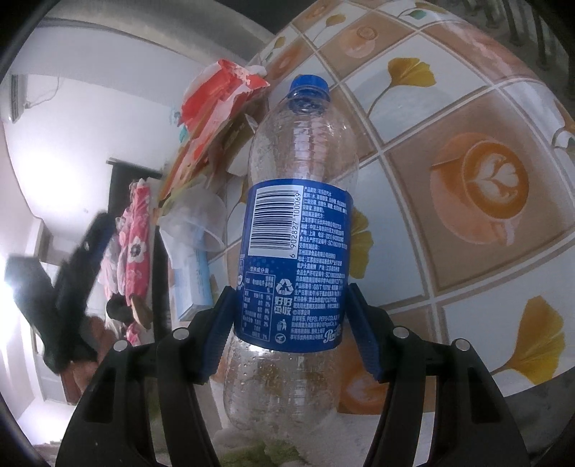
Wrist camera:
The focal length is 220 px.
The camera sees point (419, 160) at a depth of 0.15 m.
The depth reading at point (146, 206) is 1.91 m.
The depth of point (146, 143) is 1.65 m.
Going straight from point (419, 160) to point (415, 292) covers 0.10 m.
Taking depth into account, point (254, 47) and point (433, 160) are 0.86 m apart.
